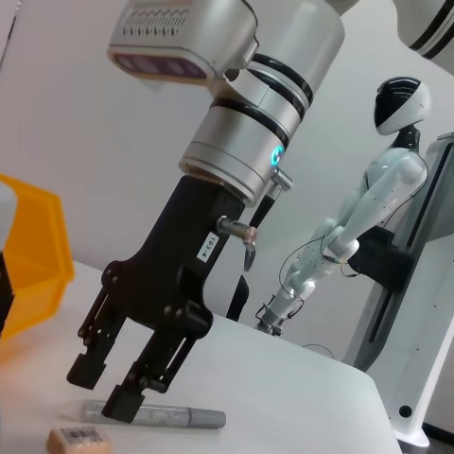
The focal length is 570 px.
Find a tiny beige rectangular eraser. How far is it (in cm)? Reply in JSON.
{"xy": [76, 438], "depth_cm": 34.3}
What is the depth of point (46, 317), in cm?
47.1
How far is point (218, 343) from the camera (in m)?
0.638
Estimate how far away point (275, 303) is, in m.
1.977
